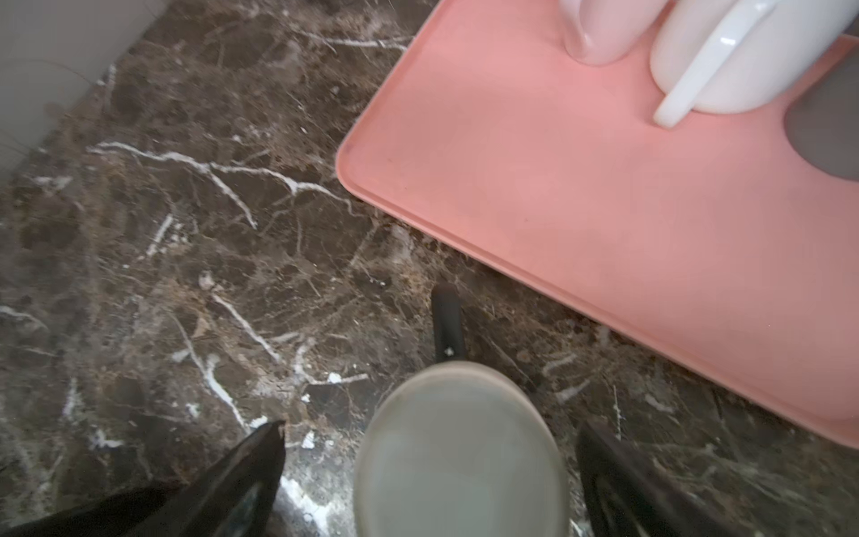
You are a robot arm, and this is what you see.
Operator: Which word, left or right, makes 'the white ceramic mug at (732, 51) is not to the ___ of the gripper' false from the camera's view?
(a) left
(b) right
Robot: b
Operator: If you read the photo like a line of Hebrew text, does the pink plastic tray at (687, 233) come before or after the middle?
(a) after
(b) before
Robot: b
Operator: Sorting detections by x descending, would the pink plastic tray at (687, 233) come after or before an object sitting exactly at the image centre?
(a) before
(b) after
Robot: a
